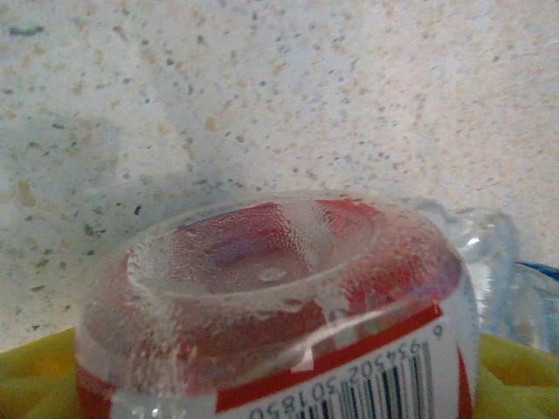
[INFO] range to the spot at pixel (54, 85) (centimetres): 10
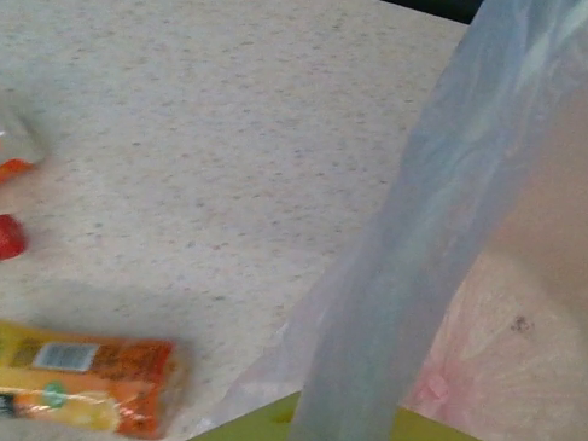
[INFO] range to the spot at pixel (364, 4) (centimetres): 41
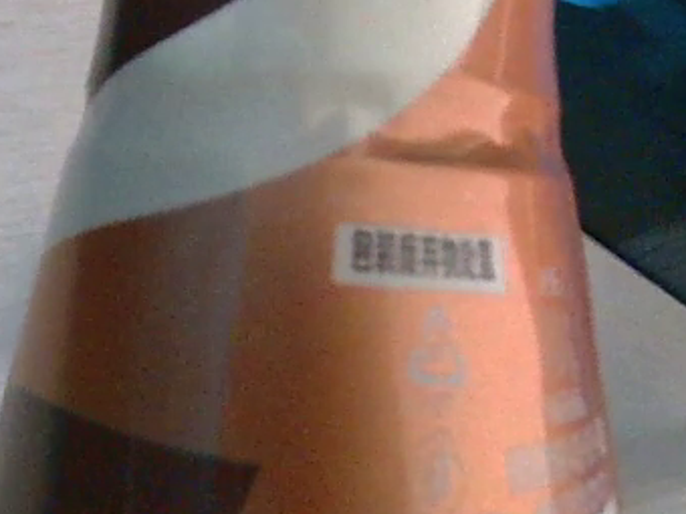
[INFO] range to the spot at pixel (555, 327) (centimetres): 6
